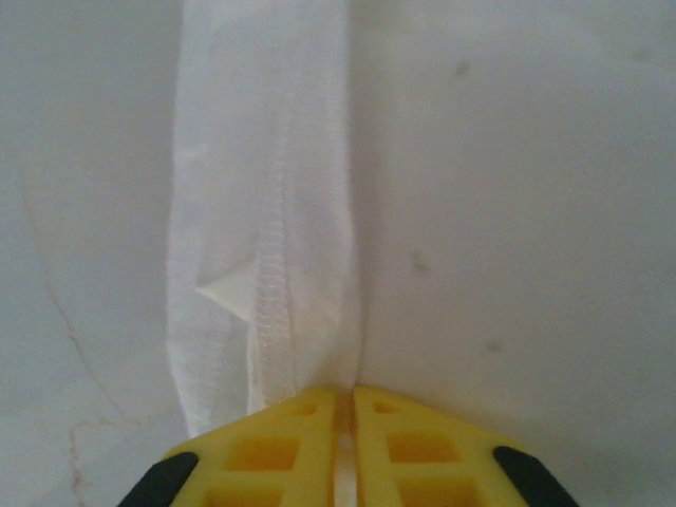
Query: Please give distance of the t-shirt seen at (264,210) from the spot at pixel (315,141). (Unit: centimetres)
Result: Roughly 2.0 cm in a straight line.
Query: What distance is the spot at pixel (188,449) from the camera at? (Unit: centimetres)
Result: Somewhere near 6.5 cm.
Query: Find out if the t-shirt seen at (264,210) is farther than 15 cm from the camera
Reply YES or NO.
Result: NO
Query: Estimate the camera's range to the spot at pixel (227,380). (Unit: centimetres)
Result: Depth: 10.7 cm.
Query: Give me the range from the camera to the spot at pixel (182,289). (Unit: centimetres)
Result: I'd estimate 10.8 cm.
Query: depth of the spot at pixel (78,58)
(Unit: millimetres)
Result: Roughly 106 mm.
